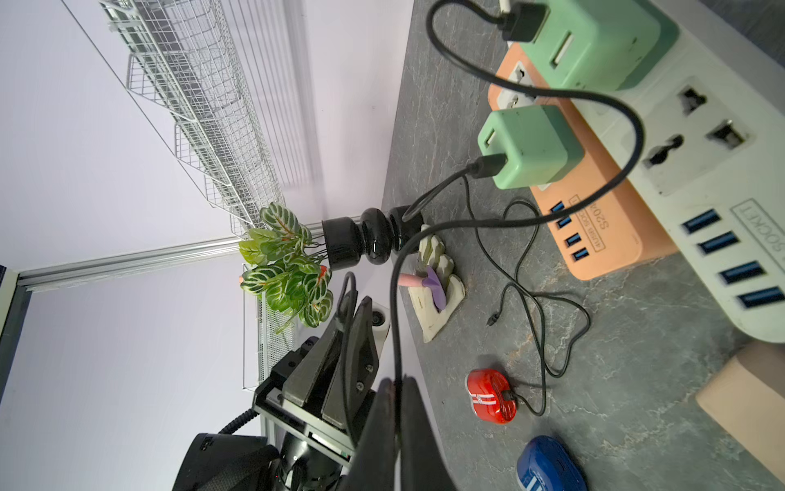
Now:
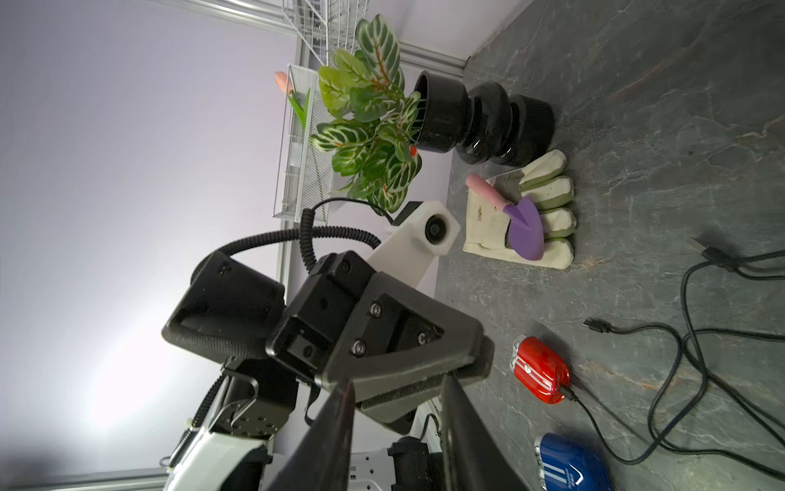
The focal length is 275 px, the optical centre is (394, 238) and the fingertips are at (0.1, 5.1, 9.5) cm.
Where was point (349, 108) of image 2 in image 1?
[265, 258]
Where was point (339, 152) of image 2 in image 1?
[268, 290]
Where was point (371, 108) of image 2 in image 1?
[281, 252]
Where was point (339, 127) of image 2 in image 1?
[257, 269]
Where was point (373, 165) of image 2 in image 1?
[295, 288]
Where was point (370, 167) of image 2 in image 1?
[293, 291]
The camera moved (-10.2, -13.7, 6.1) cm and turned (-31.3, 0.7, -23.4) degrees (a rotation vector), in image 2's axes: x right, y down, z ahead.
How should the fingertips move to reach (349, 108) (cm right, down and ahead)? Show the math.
Same point in image 1: (265, 258)
Lens distortion: small, but non-square pixels can throw off triangulation
Depth by eye ~ 28.0 cm
Right of the camera ~ -4.6 cm
Down from the camera ~ -12.4 cm
From the fingertips = (right, down, depth) - fingertips = (-4.6, -12.4, 28.0) - (0.1, 5.1, 9.5) = (-4.7, -17.5, 18.5) cm
If I closed now, would that point be between the fingertips? no
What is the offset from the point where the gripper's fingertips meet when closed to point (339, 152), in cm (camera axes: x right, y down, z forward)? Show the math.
Same point in image 1: (268, 290)
Lens distortion: small, but non-square pixels can throw off triangulation
Depth by eye ~ 31.5 cm
Right of the camera ~ -6.3 cm
Down from the camera ~ -9.2 cm
From the fingertips = (right, down, depth) - fingertips = (-6.3, -9.2, 31.5) - (0.1, 5.1, 9.5) = (-6.4, -14.3, 22.0) cm
If I closed now, would that point be between the fingertips? no
